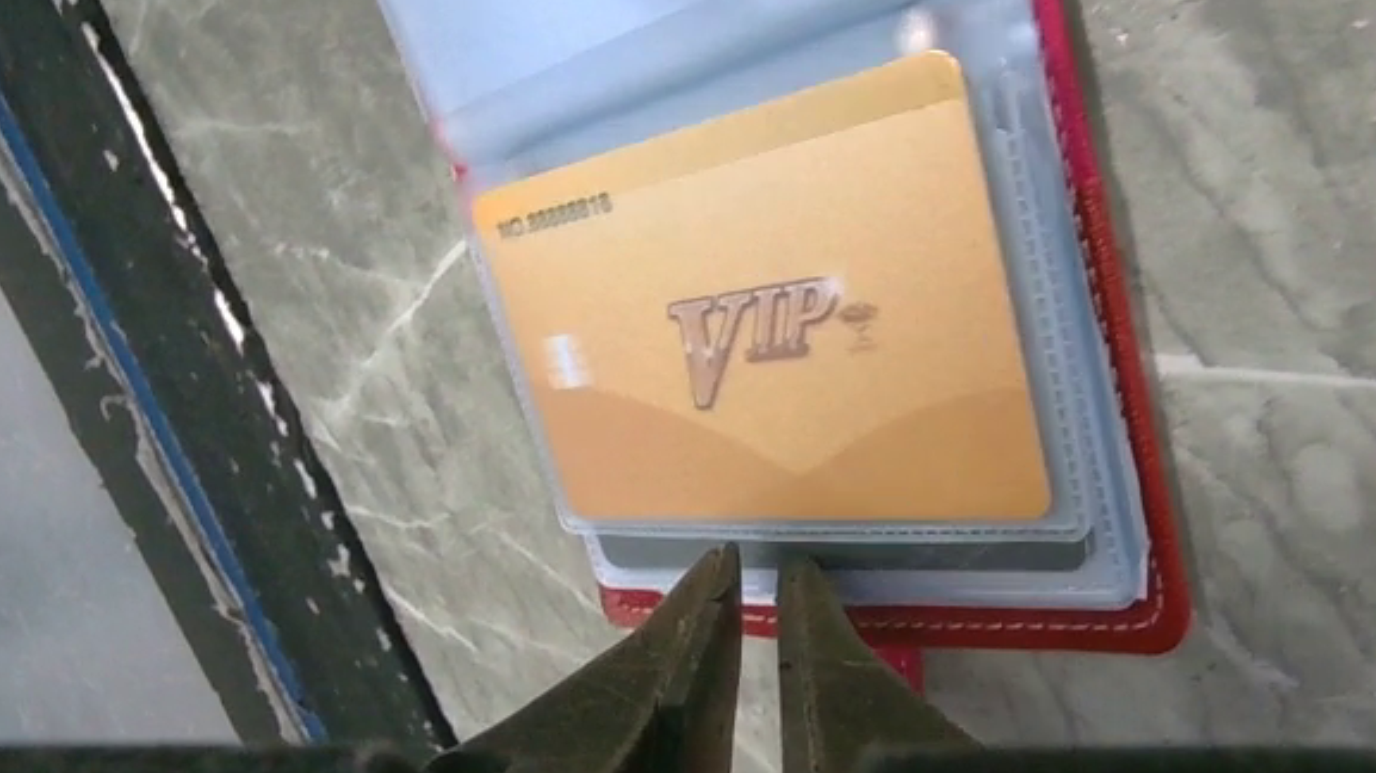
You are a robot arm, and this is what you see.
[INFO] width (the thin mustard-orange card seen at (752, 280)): 5 centimeters
